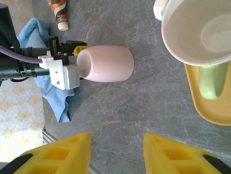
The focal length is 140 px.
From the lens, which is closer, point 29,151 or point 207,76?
point 29,151

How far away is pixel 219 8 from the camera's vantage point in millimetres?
170

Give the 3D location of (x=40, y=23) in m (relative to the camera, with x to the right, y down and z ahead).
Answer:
(-0.293, -0.240, 0.536)

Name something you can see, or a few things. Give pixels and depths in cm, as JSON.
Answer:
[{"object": "tabletop", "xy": [151, 109], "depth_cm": 29.2}]

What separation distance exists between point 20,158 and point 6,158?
35.18 inches

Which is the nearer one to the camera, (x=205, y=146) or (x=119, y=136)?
(x=205, y=146)

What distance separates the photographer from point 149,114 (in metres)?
0.30

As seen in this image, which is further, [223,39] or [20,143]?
[20,143]

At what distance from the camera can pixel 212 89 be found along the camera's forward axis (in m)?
0.14

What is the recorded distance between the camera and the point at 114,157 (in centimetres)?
39.4

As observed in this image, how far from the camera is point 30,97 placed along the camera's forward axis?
2.506 ft

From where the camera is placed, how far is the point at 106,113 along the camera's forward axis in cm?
39.5

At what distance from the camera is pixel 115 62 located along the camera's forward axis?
0.919ft

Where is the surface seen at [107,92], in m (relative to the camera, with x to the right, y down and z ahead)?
(-0.026, 0.018, 0.382)

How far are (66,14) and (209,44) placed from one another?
1.445 ft

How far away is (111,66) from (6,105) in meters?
0.69

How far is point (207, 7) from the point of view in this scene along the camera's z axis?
164 mm

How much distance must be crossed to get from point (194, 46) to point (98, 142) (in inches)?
14.80
